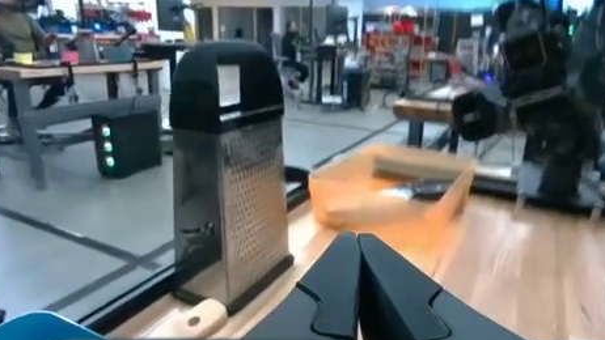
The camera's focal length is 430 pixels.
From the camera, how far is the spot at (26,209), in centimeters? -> 260.1 cm.
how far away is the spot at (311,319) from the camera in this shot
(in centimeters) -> 6.3 cm.
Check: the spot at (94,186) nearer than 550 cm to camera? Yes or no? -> Yes.
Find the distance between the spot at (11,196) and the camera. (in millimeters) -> 2800 mm.
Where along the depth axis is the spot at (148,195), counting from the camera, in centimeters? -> 281.4 cm.
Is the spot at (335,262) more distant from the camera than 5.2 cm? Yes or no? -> Yes.
